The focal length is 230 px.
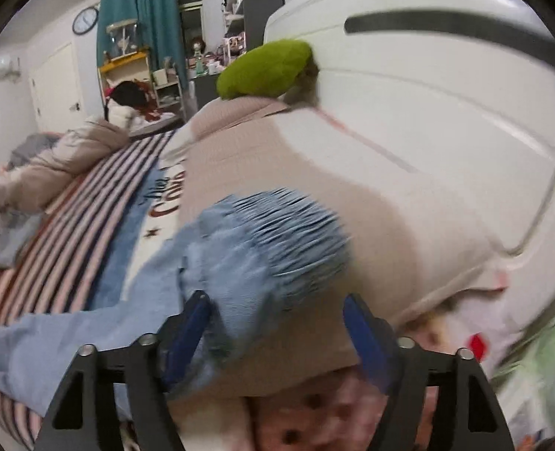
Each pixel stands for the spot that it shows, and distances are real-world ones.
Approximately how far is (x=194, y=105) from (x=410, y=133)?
113.81 inches

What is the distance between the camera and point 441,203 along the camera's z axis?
0.22 metres

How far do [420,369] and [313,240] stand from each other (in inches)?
3.56

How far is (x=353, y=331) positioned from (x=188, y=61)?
3143mm

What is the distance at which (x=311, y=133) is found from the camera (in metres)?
0.51

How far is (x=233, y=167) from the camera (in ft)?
1.45

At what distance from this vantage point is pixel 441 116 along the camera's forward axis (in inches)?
10.17

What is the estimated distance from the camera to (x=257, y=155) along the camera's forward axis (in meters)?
0.46

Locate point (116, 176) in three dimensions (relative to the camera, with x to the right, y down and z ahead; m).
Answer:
(-0.621, -0.198, 0.715)

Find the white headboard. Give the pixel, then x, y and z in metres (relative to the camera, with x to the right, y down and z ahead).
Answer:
[428, 113], at (0.247, -0.186, 0.281)

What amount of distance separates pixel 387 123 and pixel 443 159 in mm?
153

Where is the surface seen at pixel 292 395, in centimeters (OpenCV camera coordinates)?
(1.6, 17.1, 18.5)

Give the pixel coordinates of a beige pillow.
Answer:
(317,161)

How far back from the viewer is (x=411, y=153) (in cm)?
34.9

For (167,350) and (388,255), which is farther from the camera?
(388,255)

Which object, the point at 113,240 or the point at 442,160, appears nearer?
the point at 442,160

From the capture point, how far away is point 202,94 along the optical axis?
46.61 inches

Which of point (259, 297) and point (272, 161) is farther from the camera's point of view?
point (272, 161)

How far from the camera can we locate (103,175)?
751 millimetres
